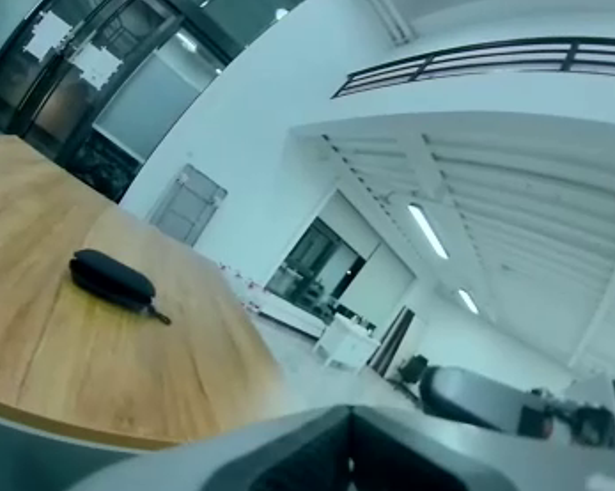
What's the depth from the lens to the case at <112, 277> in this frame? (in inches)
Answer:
Roughly 15.6in.
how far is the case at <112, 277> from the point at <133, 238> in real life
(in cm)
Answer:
Roughly 39.4cm.
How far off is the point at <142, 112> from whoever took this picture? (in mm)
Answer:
Roughly 2941mm.
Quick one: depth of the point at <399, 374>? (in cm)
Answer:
Roughly 493.9cm.
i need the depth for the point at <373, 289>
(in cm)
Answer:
Roughly 518.8cm.
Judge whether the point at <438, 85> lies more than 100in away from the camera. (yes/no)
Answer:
No.
